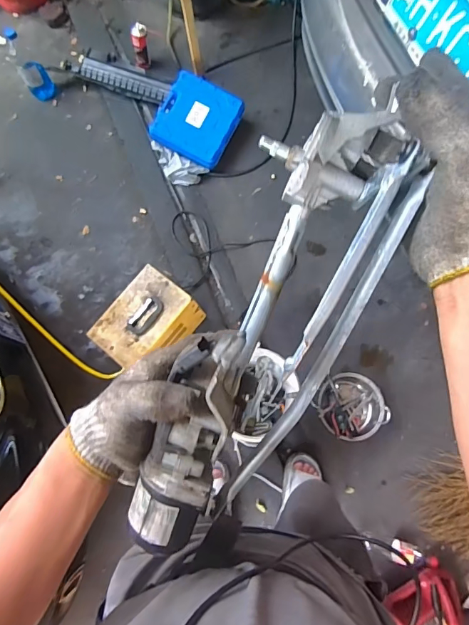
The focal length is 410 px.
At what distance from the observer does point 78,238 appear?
1.65 m

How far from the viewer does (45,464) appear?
0.35 meters

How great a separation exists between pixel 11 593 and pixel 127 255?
141.5cm

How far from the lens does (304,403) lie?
0.35m

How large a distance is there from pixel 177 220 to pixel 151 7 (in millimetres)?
1140

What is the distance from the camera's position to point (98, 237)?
1.66m

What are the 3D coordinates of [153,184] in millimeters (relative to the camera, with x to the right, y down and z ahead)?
(-328, -521, 1680)

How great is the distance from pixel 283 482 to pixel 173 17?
197.6cm

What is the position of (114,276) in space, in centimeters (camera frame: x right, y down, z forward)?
(-47.2, -14.1, 162.9)

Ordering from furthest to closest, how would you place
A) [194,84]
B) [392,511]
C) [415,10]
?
[194,84], [392,511], [415,10]

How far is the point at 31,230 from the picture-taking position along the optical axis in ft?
5.43

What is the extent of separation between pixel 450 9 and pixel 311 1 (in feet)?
1.88

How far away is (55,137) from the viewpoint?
176.4 centimetres

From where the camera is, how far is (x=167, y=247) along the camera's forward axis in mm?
1631

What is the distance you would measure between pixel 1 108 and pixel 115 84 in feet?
1.71

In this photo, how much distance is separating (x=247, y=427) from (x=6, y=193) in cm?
133.6

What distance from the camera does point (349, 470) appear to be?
140.2 centimetres

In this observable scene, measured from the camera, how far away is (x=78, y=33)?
6.288 feet

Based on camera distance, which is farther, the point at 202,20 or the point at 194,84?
the point at 202,20

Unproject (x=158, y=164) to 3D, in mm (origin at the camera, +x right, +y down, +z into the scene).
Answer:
(-309, -604, 1686)

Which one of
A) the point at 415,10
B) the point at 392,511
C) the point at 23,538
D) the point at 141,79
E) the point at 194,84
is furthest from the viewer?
the point at 141,79

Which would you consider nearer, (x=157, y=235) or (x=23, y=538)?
(x=23, y=538)

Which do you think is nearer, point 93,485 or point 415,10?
point 93,485
